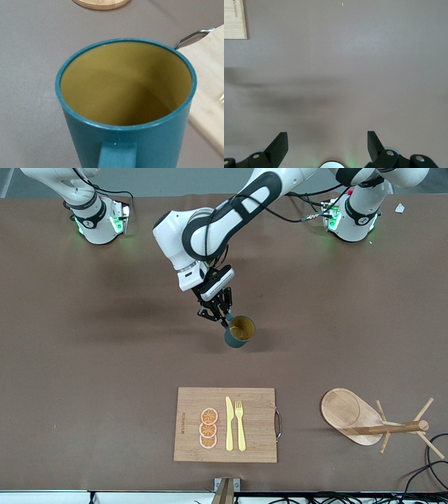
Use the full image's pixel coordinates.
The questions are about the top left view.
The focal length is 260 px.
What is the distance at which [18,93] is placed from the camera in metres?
0.398

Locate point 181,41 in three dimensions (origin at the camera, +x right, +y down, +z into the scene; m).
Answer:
(0.128, -0.077, 0.471)

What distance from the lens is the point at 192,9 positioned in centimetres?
53.2

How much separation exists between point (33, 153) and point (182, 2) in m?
0.416

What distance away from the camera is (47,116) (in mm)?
376

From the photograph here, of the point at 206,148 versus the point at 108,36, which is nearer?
the point at 206,148

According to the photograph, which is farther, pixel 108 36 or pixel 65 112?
pixel 108 36

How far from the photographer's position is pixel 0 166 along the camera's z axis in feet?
1.087

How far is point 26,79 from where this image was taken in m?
0.414

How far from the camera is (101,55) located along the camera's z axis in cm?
18.8

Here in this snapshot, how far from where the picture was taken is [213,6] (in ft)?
1.781

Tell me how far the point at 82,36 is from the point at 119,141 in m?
0.362

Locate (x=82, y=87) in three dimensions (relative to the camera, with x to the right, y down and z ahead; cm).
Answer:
(-2.1, 0.3, 18.9)

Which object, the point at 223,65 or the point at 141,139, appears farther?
the point at 223,65

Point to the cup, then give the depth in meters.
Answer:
(127, 113), 0.224 meters

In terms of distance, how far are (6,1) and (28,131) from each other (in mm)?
286

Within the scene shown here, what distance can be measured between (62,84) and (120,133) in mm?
53

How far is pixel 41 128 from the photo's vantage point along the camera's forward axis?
0.365 m
